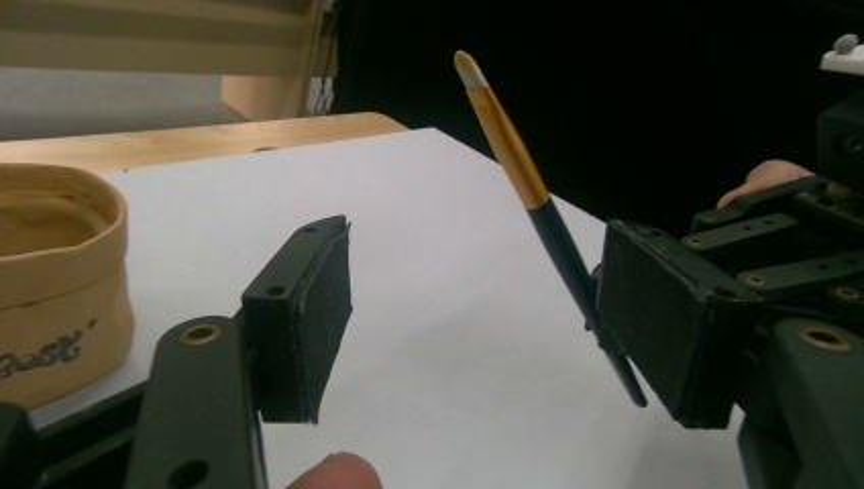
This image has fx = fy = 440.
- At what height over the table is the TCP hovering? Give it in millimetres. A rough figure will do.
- Roughly 137 mm
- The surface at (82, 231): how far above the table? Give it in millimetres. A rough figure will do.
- Roughly 52 mm
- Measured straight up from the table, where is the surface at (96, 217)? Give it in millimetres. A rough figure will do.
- Roughly 61 mm
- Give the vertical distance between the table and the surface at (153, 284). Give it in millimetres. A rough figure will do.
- Roughly 0 mm
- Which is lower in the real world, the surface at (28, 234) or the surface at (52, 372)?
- The surface at (52, 372)
